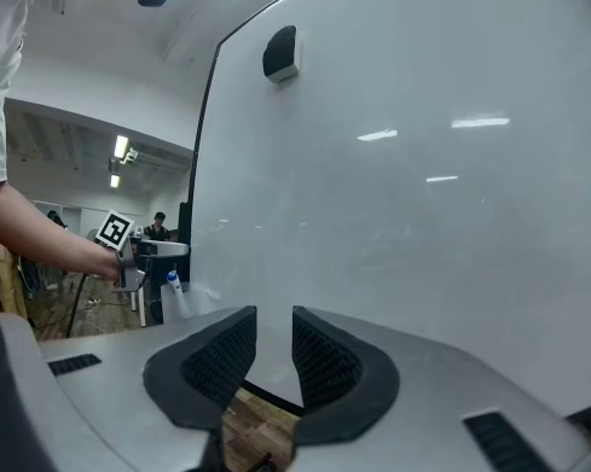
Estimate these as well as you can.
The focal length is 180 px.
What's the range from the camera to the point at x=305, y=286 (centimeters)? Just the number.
22.7
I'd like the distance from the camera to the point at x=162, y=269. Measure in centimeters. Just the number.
33.7
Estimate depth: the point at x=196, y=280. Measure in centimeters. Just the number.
34.9
